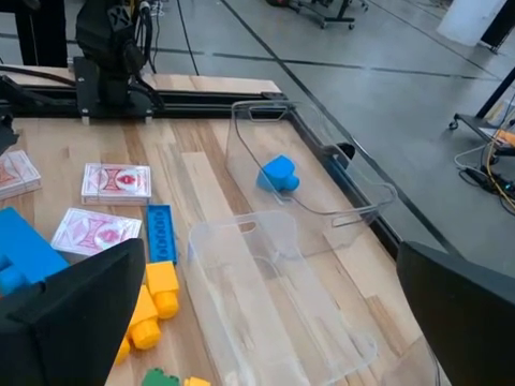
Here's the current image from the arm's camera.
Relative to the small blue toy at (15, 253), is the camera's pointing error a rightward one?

yes

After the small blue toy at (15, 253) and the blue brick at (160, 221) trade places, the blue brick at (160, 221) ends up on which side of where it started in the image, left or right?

left

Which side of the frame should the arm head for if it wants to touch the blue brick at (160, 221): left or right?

left

